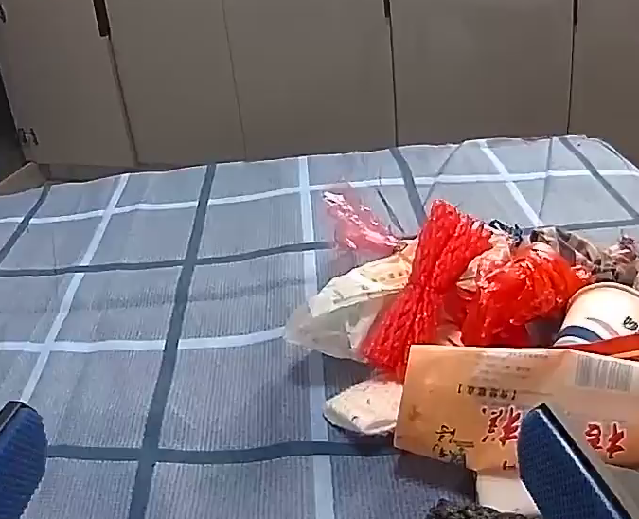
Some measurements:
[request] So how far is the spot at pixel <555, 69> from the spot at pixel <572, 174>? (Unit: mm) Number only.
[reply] 765
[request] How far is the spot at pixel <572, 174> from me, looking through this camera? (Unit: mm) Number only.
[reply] 576
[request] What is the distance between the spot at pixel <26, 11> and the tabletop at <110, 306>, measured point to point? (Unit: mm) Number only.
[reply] 1534
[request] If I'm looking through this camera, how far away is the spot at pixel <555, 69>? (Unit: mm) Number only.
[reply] 1206
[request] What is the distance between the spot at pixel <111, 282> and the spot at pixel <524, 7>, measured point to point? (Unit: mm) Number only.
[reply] 1086
